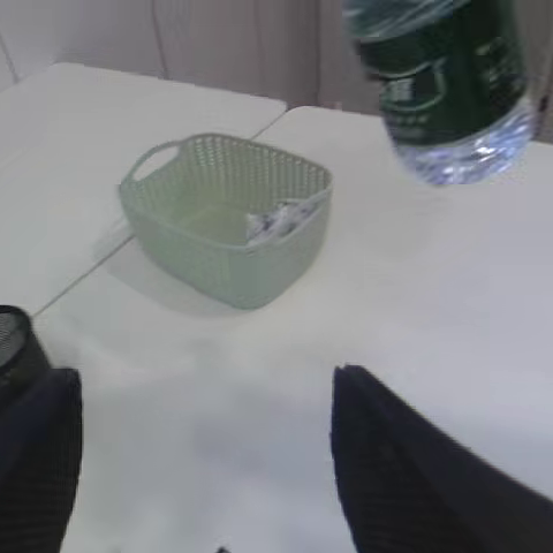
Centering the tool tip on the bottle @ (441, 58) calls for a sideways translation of eighty-eight millimetres right.
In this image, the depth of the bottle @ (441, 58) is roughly two hundred ten millimetres.
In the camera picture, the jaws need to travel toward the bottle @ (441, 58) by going up.
